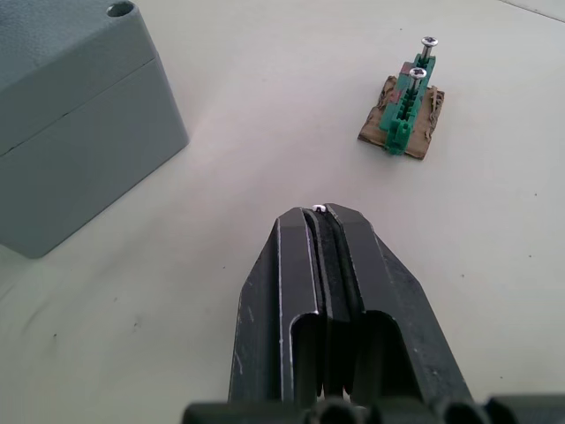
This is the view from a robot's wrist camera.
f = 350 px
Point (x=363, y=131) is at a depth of 0.140 metres.
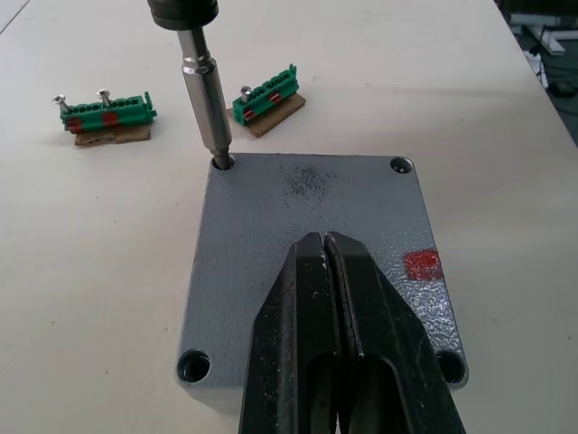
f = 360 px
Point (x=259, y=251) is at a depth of 0.106 metres.
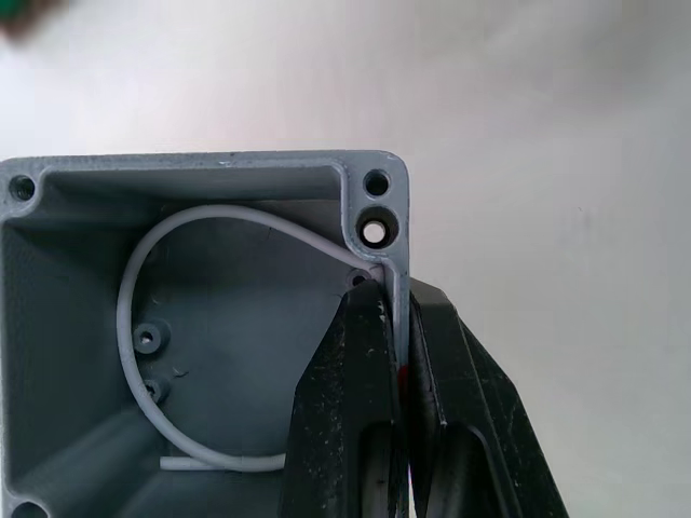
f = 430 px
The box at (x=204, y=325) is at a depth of 0.108 metres.
